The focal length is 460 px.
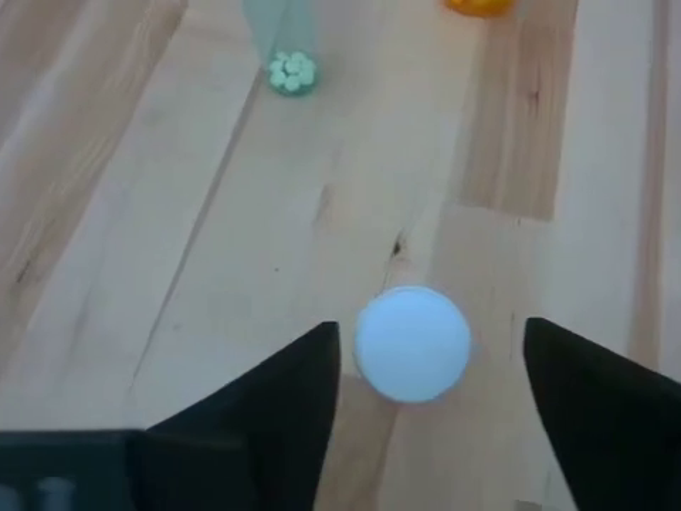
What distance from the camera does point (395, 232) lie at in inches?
7.06

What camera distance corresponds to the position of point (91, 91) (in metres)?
0.210

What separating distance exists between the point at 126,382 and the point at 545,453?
0.480 ft

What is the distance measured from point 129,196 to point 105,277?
0.111ft

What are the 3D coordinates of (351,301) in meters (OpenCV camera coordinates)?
(0.004, 0.017, 0.171)

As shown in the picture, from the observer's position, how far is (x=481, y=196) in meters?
0.182

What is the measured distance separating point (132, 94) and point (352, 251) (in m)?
0.120

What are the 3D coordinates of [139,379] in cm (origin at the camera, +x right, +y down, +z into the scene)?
(-6.9, 4.3, 16.7)

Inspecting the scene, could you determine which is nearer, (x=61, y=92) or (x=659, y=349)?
(x=659, y=349)

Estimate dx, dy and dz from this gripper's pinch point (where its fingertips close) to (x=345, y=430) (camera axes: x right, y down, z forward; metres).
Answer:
(-0.019, 0.039, 0.048)

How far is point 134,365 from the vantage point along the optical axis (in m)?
0.169

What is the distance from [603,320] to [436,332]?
9.6cm

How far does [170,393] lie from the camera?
0.164 m

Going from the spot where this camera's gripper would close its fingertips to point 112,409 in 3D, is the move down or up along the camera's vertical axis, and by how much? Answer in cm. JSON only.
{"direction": "down", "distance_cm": 3.2}

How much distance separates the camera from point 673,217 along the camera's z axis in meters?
0.174

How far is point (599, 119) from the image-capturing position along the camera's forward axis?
19.1 cm

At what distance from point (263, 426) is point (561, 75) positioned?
0.206 metres

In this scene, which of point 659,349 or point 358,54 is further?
point 358,54

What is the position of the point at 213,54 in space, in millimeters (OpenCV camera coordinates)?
(-56, -90, 213)

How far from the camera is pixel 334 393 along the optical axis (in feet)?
0.320

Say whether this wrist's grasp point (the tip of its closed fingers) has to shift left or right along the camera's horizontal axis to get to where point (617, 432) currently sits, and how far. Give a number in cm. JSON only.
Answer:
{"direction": "right", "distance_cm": 2.1}

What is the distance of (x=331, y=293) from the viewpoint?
0.567 ft

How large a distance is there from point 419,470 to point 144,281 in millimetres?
120

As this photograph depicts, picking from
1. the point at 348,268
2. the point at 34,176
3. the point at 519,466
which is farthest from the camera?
the point at 34,176

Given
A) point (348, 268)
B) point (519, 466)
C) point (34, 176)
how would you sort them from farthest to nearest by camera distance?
point (34, 176) > point (348, 268) > point (519, 466)

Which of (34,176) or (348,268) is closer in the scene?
(348,268)

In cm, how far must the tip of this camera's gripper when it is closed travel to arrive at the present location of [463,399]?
6.1
